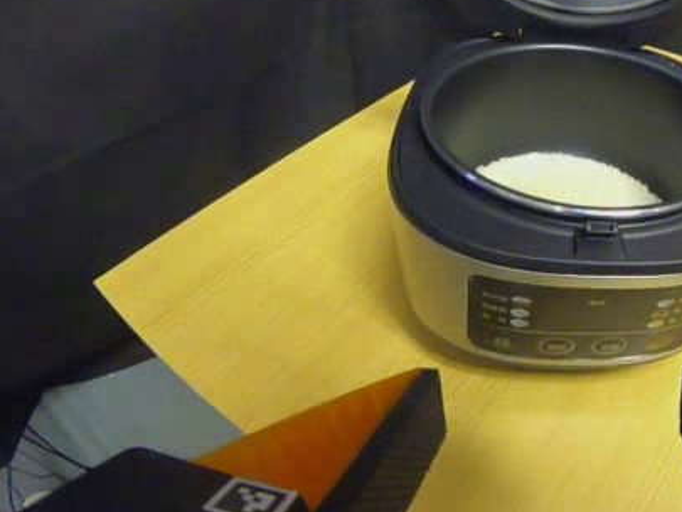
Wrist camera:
**Question:** Compute the depth of the rice cooker at (580,241) in camera coordinates. (Unit: cm)
**Answer:** ~23.4 cm

**Question:** Which is the far one, the spot at (133,164) or the spot at (502,339)?
**Answer:** The spot at (133,164)

**Question:** Out of the spot at (302,297) and the spot at (474,400), which is closer in?
**Answer:** The spot at (474,400)

**Question:** Which is nearer to us in this shot, the spot at (275,191) or the spot at (290,324)?
**Answer:** The spot at (290,324)

